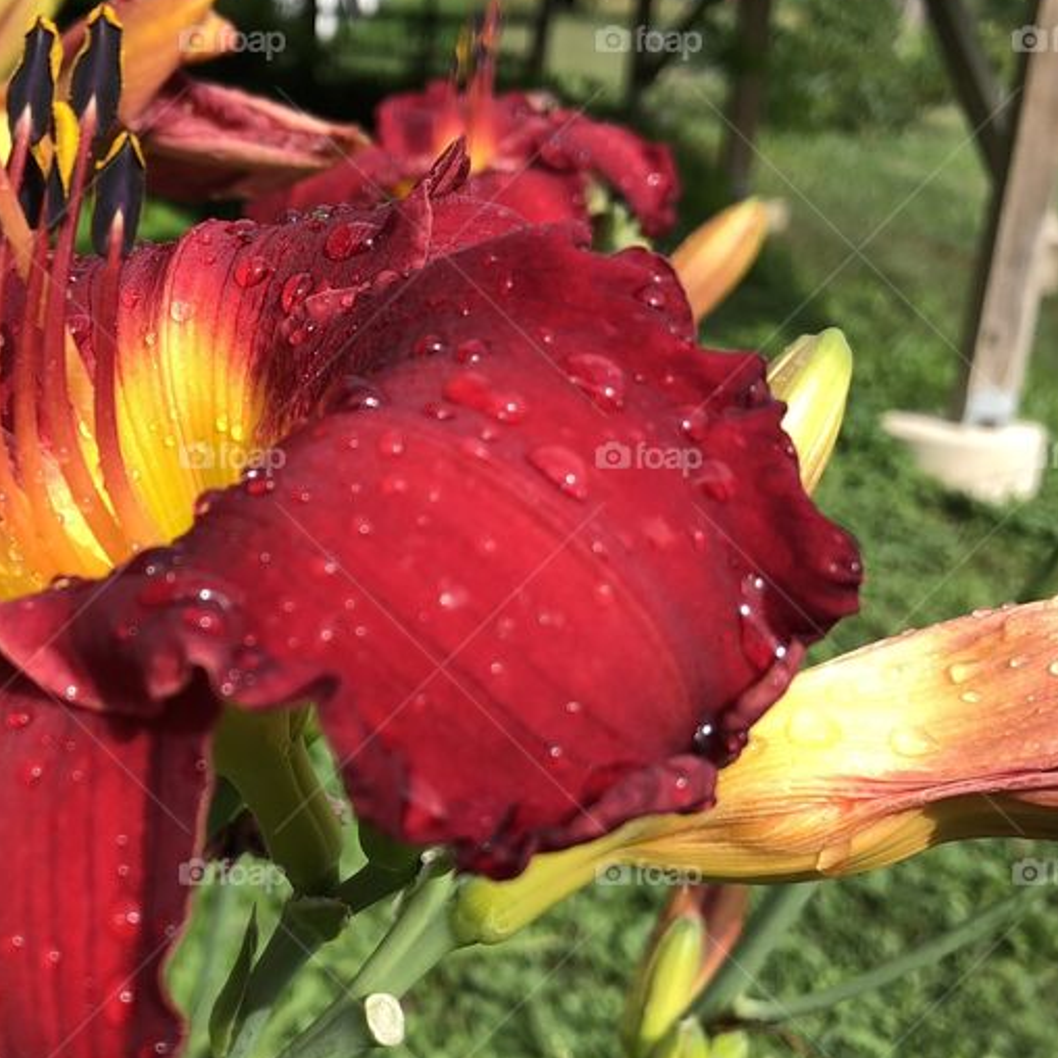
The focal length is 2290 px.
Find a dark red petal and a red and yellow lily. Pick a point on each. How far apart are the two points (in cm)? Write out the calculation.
Dark red petal: at (492, 563), depth ≈ 19.6 cm
Red and yellow lily: at (119, 621), depth ≈ 20.0 cm
Difference across the image ≈ 3.2 cm
Depth difference = 20.0 - 19.6 = 0.4 cm
Distance = sqrt(difference across the image^2 + depth difference^2) = sqrt(3.2^2 + 0.4^2) = 3.2 cm
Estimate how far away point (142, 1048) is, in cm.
18.8
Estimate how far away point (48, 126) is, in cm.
23.4
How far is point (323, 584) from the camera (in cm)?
19.5
